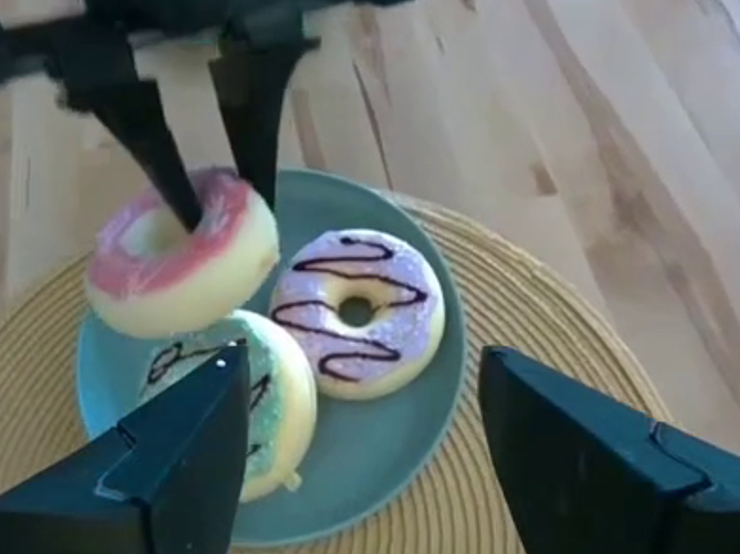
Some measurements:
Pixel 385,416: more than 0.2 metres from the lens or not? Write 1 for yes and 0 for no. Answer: 1
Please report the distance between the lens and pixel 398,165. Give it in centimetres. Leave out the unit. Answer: 35.6
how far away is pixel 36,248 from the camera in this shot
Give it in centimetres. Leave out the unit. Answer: 33.5
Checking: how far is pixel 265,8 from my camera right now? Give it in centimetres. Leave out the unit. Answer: 20.6
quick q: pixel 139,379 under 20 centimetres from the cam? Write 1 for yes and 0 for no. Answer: 0
